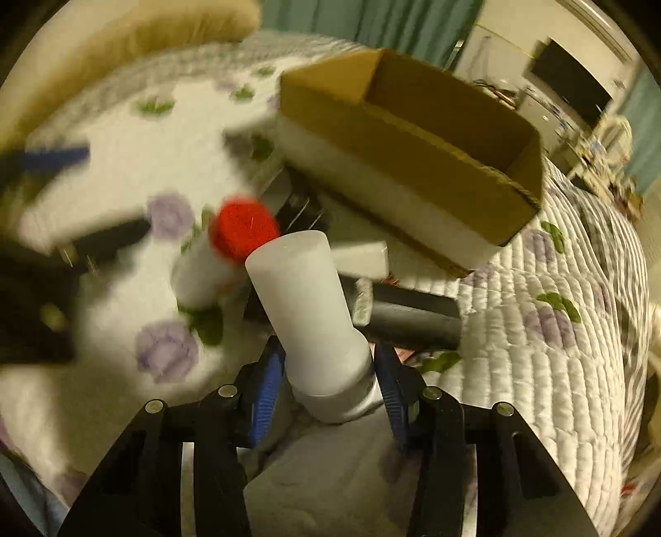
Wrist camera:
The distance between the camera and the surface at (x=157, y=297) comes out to 131 mm.
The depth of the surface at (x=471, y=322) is 179 mm.
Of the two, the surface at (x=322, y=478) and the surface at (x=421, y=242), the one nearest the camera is the surface at (x=322, y=478).
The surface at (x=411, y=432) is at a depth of 61 mm.
